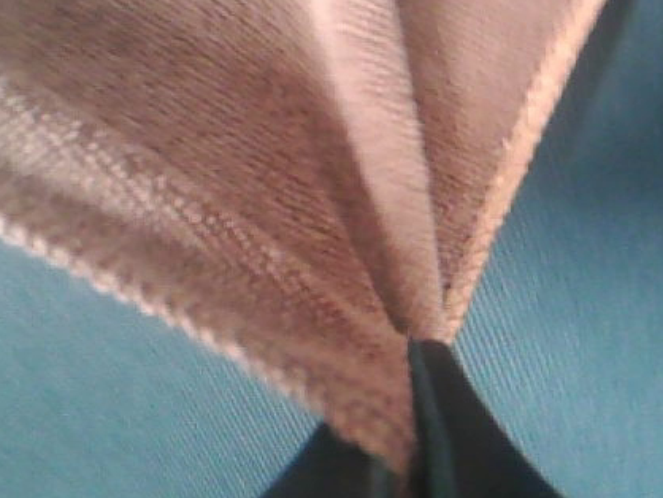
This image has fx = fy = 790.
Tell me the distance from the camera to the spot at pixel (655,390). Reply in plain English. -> It's roughly 0.18 metres from the lens.
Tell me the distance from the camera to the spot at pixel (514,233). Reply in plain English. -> It's roughly 0.17 metres from the lens.
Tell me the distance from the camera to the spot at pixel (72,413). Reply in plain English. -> It's roughly 0.22 metres from the lens.
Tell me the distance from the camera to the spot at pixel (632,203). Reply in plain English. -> It's roughly 0.16 metres from the lens.
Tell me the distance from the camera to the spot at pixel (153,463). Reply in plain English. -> It's roughly 0.23 metres from the lens.
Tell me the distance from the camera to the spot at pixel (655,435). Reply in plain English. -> It's roughly 0.18 metres from the lens.
